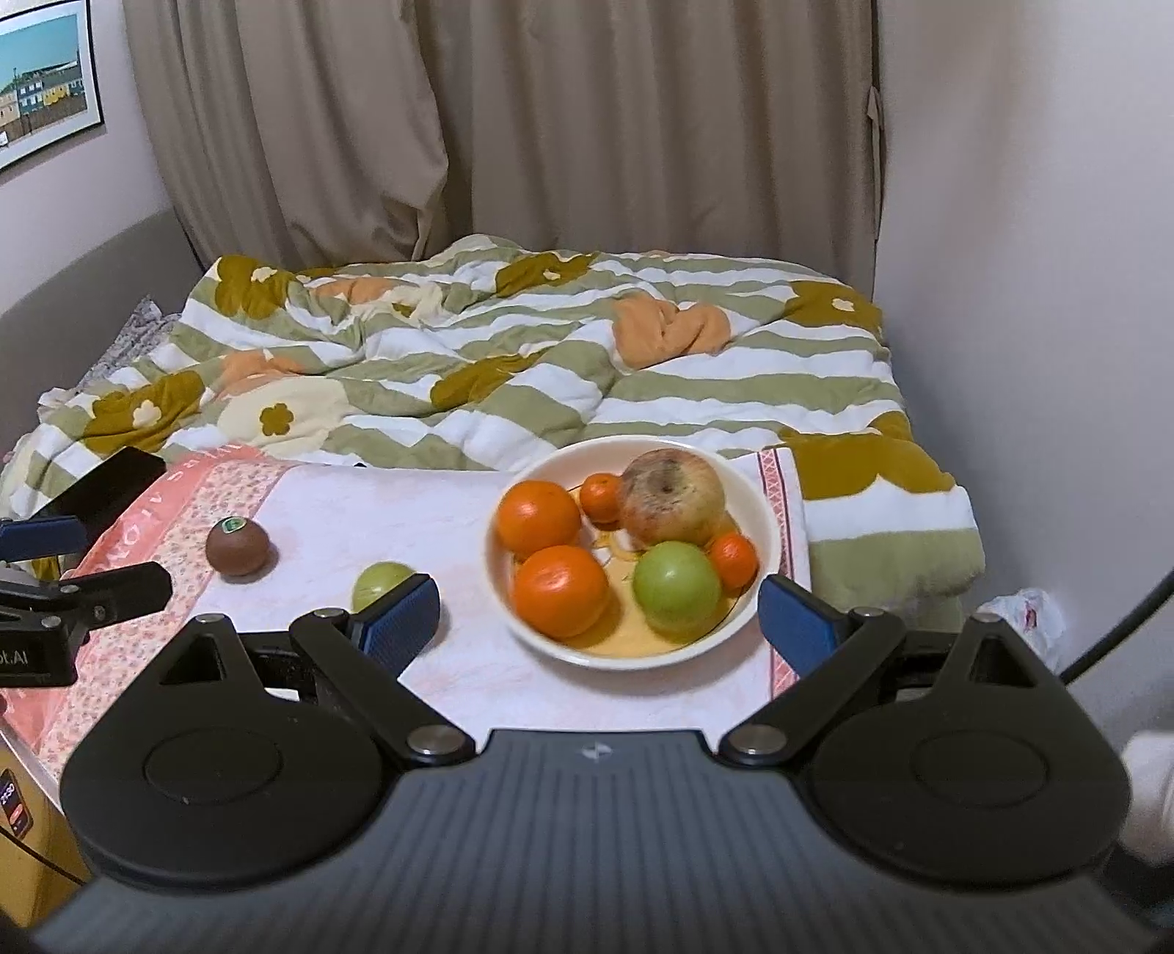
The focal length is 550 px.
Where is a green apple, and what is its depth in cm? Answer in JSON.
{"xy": [674, 581], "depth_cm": 30.3}
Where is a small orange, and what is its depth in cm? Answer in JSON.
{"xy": [560, 588], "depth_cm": 31.1}
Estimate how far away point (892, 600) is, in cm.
48.3
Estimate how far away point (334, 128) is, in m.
1.178
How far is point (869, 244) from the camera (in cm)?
118.1
